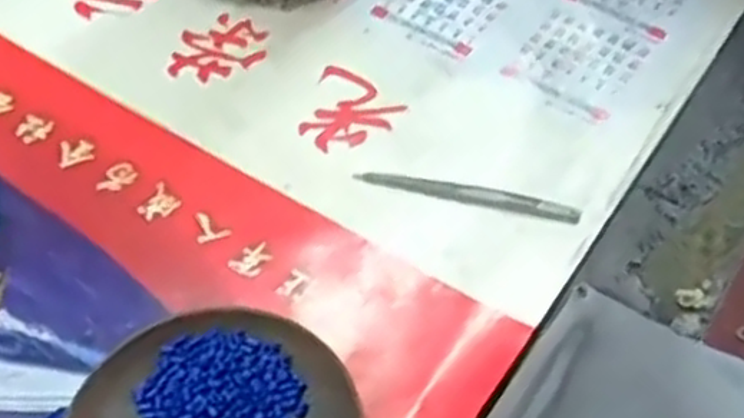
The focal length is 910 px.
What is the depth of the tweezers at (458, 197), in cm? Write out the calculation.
Opposite edges: (359, 174), (581, 215)
Physical size across the view ≈ 10.7 cm
Size in the image = √((581 − 359)² + (215 − 174)²) = 226 px
Distance from the camera = focal length × physical size ÷ size in the image = 910 × 10.7 ÷ 226 = 43.1 cm
